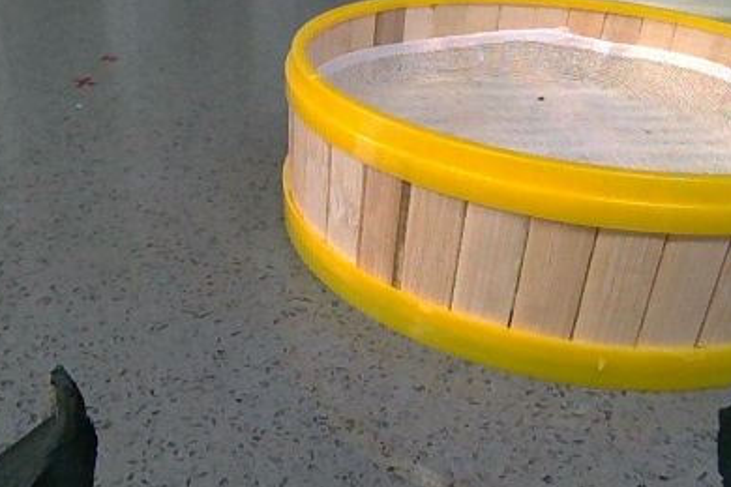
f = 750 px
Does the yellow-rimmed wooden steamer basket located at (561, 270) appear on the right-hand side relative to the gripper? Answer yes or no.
Yes
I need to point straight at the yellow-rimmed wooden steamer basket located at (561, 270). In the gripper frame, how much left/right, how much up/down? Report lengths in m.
Move the gripper 0.052 meters to the right and 0.030 meters down.
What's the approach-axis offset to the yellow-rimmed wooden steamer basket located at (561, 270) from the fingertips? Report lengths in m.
About 0.097 meters, forward only.
